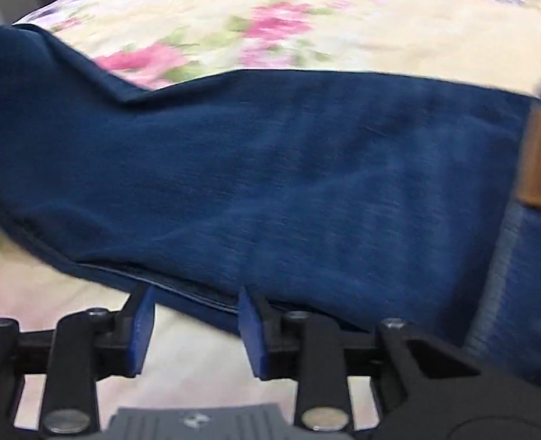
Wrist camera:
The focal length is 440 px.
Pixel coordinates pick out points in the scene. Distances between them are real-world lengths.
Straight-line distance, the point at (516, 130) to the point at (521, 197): 0.083 metres.
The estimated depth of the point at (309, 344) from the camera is 0.087 metres.
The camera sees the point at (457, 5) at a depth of 0.414 metres.
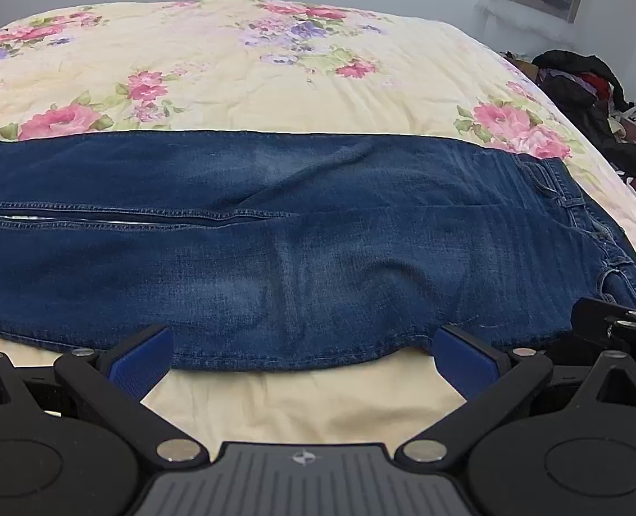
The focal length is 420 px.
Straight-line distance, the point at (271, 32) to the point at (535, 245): 0.786 metres.
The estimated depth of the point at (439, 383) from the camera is 0.353 metres.
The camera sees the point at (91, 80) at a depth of 0.664 metres.
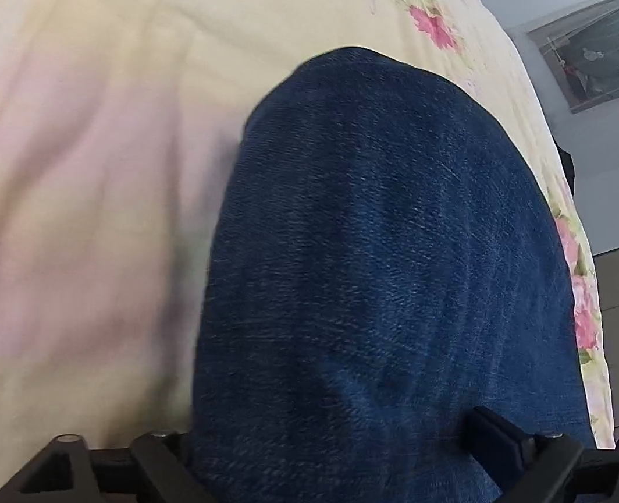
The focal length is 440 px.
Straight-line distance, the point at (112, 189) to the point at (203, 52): 0.085 metres.
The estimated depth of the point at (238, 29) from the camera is 0.201 metres.
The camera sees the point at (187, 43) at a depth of 0.173 metres.
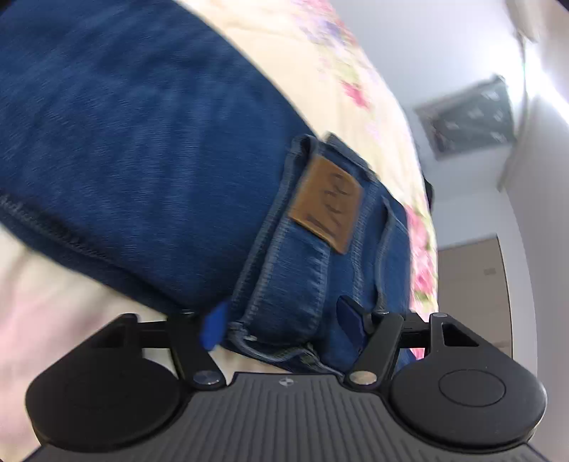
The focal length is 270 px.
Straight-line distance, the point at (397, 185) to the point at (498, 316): 2.765 metres.
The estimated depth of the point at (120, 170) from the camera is 0.113 metres.
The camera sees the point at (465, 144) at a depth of 2.320 metres.
